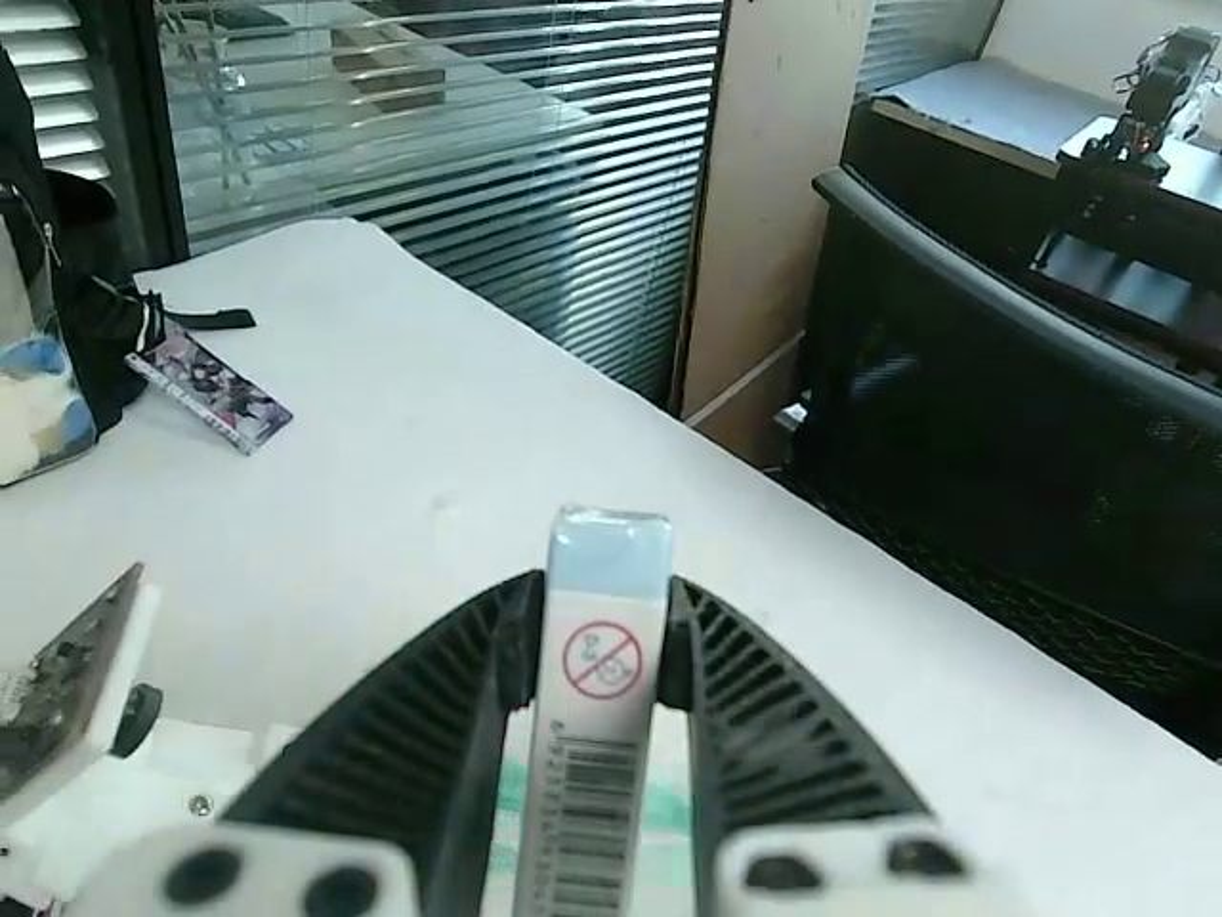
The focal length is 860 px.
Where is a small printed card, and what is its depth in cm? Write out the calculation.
Pixel: (210, 388)
Endpoints: (157, 348), (270, 436)
Size in pixels = √((270 - 157)² + (436 - 348)²) = 143 px
Actual size ≈ 9.2 cm
Depth = focal length × actual size / size in pixels = 860 × 9.2 / 143 = 55.3 cm
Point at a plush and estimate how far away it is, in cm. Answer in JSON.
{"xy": [42, 384], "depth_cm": 49.6}
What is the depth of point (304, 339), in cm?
67.9
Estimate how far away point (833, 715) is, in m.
0.101
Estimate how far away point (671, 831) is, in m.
0.417
